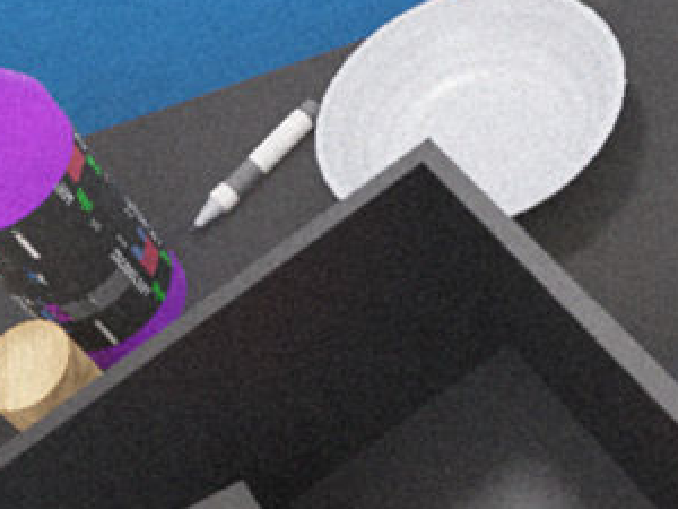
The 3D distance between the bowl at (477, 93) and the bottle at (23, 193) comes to 21.2 cm.
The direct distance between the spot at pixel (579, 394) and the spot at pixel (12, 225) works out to 21.9 cm.
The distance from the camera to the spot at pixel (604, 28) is 55.5 cm.
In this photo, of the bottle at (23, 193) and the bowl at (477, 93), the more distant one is the bowl.
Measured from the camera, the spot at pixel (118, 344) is 56.8 cm away.
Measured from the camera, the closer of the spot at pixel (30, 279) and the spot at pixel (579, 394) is the spot at pixel (579, 394).
